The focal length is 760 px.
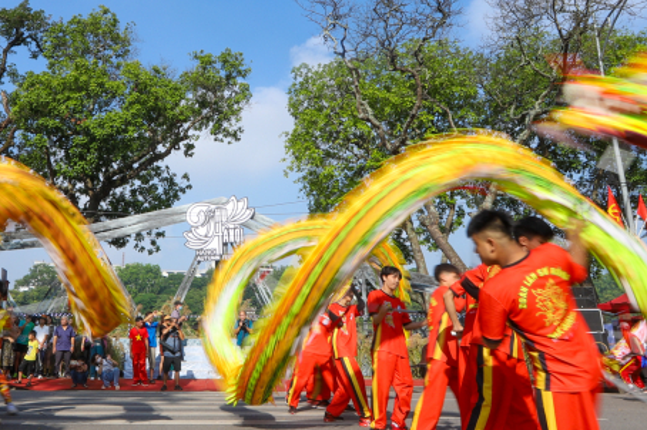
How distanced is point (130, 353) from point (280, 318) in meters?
12.8

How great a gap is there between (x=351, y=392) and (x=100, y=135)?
62.3 feet

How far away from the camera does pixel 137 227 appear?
1816 centimetres

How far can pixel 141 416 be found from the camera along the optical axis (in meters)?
8.74

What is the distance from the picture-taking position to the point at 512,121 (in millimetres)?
21550

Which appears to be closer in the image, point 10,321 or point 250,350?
point 250,350

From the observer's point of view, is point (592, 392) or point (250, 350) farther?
point (250, 350)

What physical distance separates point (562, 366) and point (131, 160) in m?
25.0

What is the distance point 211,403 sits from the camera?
1093 cm

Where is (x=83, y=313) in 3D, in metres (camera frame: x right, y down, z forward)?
(-2.17, 0.89, 6.70)

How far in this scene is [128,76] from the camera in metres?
26.4

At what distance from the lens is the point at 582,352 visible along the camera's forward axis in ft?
12.3

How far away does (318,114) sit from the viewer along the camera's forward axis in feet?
79.4

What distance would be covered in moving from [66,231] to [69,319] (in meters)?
10.2

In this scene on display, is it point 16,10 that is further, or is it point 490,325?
point 16,10

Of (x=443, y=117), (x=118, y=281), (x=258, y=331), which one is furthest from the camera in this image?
(x=443, y=117)

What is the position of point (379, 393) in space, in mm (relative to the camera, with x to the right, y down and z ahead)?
(466, 1583, 7176)

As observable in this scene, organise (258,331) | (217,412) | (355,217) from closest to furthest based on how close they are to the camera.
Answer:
1. (355,217)
2. (258,331)
3. (217,412)

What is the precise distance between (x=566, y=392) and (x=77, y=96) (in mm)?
24001

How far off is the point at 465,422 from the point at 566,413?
4.18 feet

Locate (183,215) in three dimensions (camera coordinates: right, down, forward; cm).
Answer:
(-347, 1, 1838)

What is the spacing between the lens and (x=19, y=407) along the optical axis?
31.7 feet

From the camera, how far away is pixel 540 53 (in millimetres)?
18760
